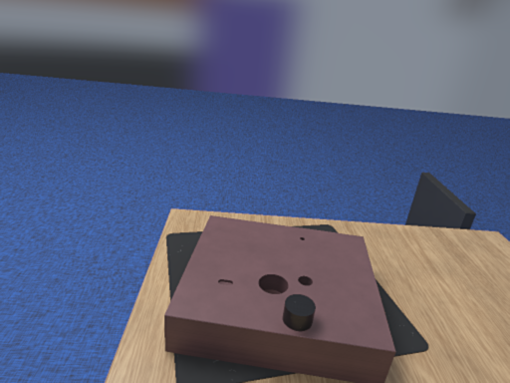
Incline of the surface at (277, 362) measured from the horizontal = 90 degrees
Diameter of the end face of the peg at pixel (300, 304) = 1.1 in
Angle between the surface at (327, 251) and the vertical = 90 degrees
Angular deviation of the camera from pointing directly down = 64 degrees
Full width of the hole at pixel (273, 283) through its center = 1.3 in
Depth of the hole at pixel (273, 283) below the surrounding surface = 0.9 in
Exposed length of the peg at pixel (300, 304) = 0.7 in
